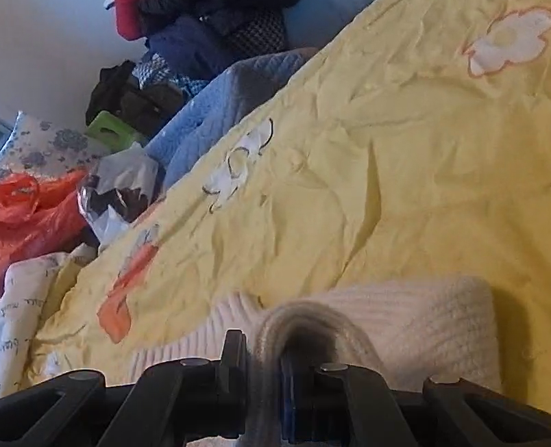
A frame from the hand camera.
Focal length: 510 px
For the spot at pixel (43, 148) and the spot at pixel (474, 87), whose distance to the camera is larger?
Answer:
the spot at pixel (43, 148)
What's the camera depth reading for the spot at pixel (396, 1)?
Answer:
41.1 centimeters
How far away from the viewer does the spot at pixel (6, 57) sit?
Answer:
242.9 centimeters
